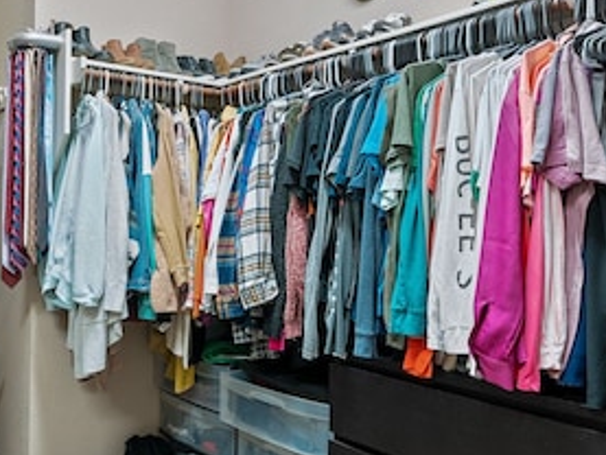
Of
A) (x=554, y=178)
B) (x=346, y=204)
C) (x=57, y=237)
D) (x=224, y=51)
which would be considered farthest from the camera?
(x=224, y=51)

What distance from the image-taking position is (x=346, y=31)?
2324 mm

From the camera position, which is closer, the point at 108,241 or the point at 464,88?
the point at 464,88

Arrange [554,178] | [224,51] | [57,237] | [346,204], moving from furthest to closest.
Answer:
[224,51] > [57,237] > [346,204] > [554,178]

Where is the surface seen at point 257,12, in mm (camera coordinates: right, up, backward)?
(-244, 1077, -3048)

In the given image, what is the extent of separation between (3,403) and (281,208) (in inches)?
67.3

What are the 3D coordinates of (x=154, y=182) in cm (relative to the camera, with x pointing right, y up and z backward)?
(-60, 18, -237)

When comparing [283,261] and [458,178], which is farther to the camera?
[283,261]

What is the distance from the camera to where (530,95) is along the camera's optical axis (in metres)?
1.48

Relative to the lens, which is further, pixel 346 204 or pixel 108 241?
pixel 108 241

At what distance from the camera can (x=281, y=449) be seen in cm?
223

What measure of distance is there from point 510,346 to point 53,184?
173 centimetres

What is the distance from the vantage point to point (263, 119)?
2.14 meters

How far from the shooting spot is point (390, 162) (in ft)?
5.55

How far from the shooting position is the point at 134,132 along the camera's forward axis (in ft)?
7.78

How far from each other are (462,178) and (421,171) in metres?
0.13

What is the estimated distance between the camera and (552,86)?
142 cm

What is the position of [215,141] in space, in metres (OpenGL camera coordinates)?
(-0.35, 0.34, -2.36)

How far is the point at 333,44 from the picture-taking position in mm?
2140

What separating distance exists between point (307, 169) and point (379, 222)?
11.8 inches

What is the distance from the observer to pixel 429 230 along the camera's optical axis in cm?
163

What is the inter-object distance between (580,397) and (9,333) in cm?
226

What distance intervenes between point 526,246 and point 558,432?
0.42 metres
